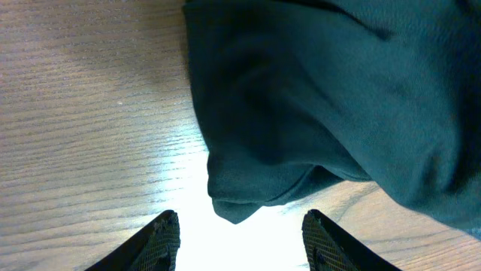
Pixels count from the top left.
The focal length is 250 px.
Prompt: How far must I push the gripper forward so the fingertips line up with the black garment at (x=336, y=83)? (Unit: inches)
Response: 3.0 in

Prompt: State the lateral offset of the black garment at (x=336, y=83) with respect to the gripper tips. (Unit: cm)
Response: Right 5.7 cm

